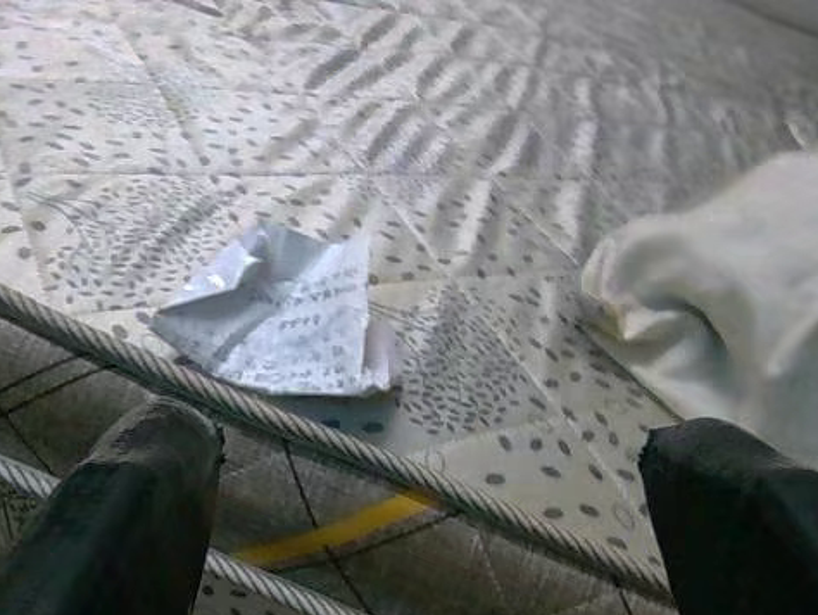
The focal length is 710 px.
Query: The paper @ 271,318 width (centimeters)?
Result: 7.9 cm
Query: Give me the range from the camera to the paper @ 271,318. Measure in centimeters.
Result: 29.6 cm
